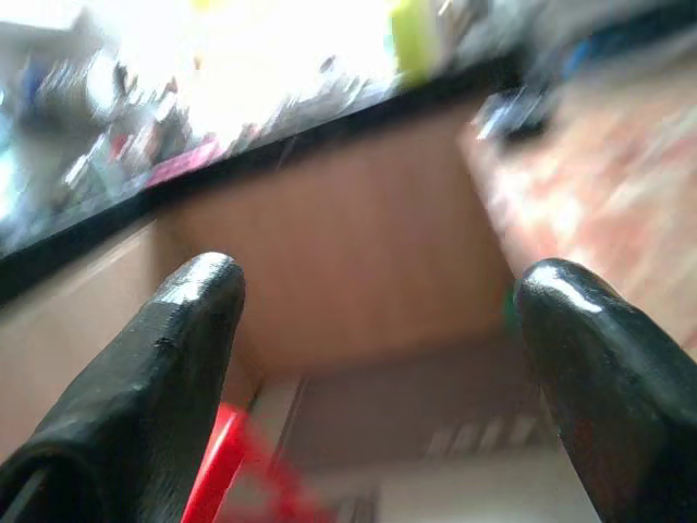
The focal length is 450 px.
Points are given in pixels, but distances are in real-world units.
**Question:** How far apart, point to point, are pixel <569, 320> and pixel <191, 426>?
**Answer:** 67 millimetres

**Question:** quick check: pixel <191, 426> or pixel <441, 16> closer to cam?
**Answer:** Pixel <191, 426>

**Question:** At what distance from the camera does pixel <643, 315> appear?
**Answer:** 73 millimetres

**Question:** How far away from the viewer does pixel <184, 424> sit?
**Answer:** 69 millimetres

